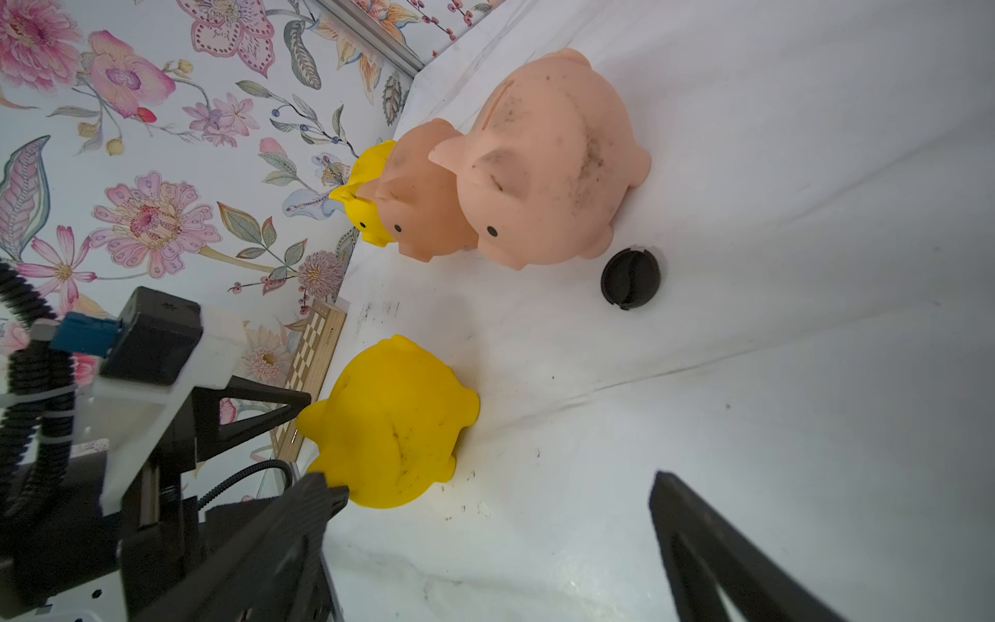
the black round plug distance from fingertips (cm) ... 15.6
